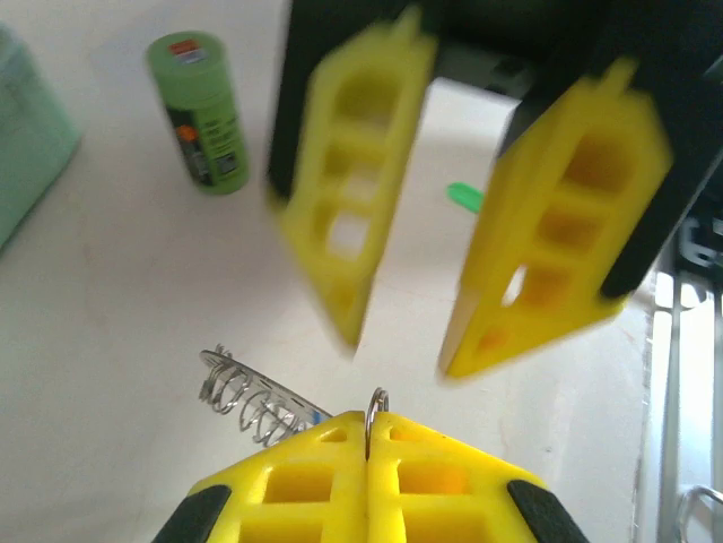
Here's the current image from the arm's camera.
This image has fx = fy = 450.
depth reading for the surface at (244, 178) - 35.7 centimetres
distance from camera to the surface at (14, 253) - 31.5 centimetres
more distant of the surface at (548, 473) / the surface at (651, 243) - the surface at (548, 473)
